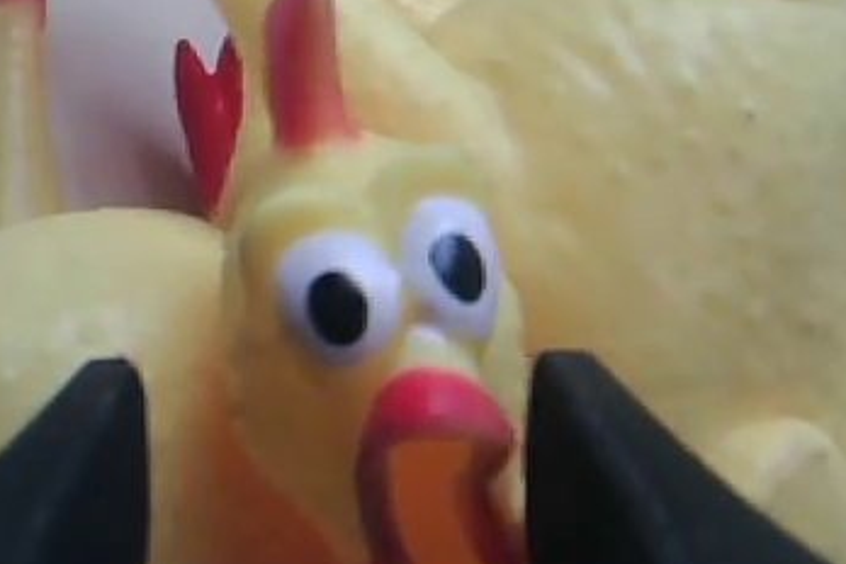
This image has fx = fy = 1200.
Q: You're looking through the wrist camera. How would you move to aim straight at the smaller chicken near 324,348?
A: Move 0.1 cm to the left and 1.6 cm up to align with the smaller chicken near 324,348.
